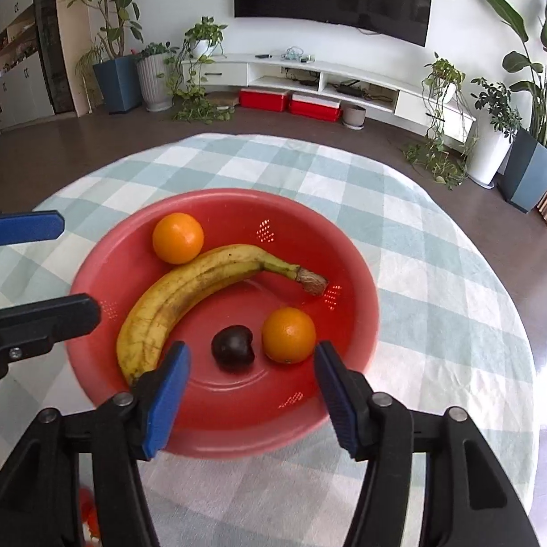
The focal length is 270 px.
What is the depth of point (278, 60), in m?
1.410
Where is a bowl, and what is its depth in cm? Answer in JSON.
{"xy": [357, 280], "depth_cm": 16.4}
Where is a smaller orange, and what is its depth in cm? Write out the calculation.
Location: (288, 334)
Opposite edges: (288, 306), (288, 364)
Apparent size = 364 − 306 = 58 px
Physical size ≈ 3.7 cm
Distance from the camera = focal length × physical size / apparent size = 270 × 3.7 / 58 = 17.2 cm
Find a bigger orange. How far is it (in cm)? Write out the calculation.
Location: (177, 237)
Opposite edges: (178, 211), (178, 265)
Apparent size = 265 − 211 = 54 px
Physical size ≈ 3.9 cm
Distance from the camera = focal length × physical size / apparent size = 270 × 3.9 / 54 = 19.5 cm
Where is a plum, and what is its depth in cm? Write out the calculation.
Location: (232, 349)
Opposite edges: (211, 352), (252, 347)
Apparent size = √((252 − 211)² + (352 − 347)²) = 41 px
Physical size ≈ 2.7 cm
Distance from the camera = focal length × physical size / apparent size = 270 × 2.7 / 41 = 17.8 cm
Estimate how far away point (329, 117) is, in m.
1.609
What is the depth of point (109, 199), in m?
0.301
